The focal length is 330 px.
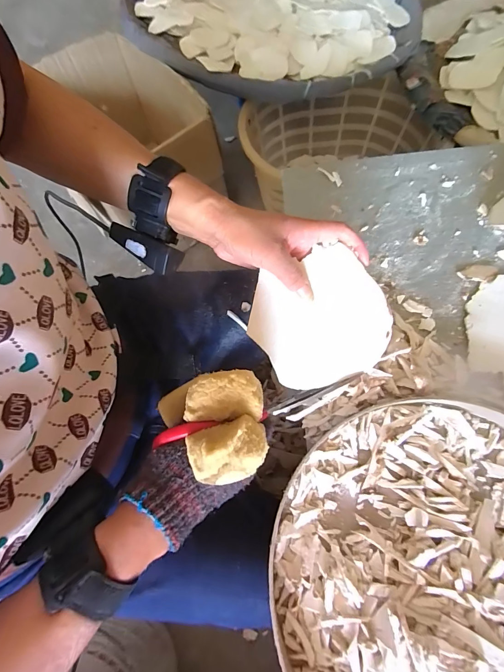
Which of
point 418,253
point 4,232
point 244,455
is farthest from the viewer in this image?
point 418,253

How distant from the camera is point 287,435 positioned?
548mm

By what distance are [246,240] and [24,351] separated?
0.180m

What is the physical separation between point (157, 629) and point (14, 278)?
807 millimetres

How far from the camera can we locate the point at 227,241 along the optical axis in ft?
0.949

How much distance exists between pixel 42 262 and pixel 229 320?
28.8cm

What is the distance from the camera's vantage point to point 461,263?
0.411 m

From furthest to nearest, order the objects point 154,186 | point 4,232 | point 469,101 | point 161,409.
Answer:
point 469,101
point 161,409
point 154,186
point 4,232

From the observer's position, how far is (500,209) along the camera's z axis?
0.430 m

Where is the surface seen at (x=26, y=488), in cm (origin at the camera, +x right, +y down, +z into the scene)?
(-12.7, 8.5, 19.7)

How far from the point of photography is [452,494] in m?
0.317

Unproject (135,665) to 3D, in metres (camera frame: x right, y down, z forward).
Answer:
(-0.192, 0.547, 0.587)

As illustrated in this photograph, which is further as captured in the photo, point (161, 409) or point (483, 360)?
point (483, 360)

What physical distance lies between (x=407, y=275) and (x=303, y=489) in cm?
28.3

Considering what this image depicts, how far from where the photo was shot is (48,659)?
0.680 feet

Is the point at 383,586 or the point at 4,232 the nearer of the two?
the point at 4,232

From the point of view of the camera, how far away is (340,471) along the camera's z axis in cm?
33.7

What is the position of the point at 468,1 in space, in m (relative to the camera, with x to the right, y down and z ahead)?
(0.691, -1.068, 0.994)

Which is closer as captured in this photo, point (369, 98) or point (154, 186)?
point (154, 186)

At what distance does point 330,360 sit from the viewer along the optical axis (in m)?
0.306

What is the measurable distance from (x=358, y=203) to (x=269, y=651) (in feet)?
2.991

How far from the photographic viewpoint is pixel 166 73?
885 mm

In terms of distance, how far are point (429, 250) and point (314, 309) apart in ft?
0.731
